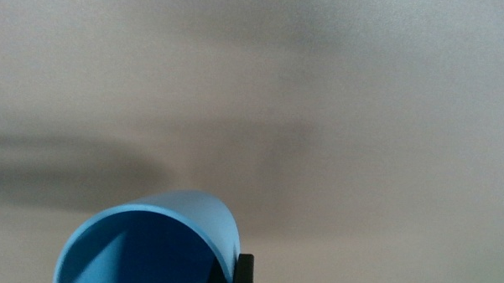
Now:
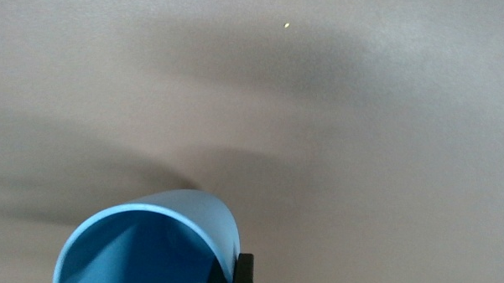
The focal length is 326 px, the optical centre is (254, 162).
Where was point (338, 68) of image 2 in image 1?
[334, 18]
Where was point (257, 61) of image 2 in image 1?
[254, 13]
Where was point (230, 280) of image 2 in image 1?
on the gripper
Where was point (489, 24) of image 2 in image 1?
out of view
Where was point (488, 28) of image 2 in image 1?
out of view
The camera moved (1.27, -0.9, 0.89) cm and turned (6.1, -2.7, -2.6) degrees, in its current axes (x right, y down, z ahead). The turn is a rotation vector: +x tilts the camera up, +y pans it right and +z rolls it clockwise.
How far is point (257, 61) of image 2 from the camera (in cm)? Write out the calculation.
Match in image 1: (254, 13)
Lens distortion: small
With the camera's turn undone = (254, 13) rotated by (-6.1, 2.7, 2.6) degrees = (275, 53)
Shift in x = 275 - 257 = 18 px
Pixels from centre = 275 - 254 = 21 px
Depth = (focal length * move right - pixels from centre * move ahead) / shift = (326 * 1.27 - 21 * 0.89) / 18 = (414.02 - 18.69) / 18 = 395.33 / 18 = 22.0 cm
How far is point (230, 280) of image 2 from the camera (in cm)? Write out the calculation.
Match in image 1: it moves with the camera, so can't triangulate
Depth by eye ~ 13.3 cm
